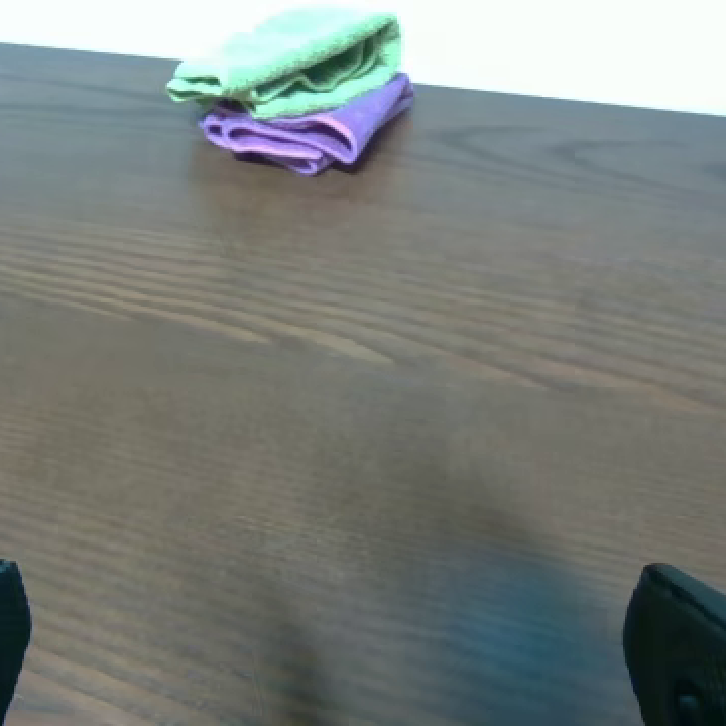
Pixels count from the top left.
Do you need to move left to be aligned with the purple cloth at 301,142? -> Yes.
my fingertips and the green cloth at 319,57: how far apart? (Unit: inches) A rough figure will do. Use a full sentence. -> The Euclidean distance from the gripper fingertips to the green cloth at 319,57 is 17 inches.
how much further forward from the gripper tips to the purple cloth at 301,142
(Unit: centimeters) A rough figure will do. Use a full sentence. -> Measured along the approach axis, the fingertips are short of the purple cloth at 301,142 by 39 centimeters.
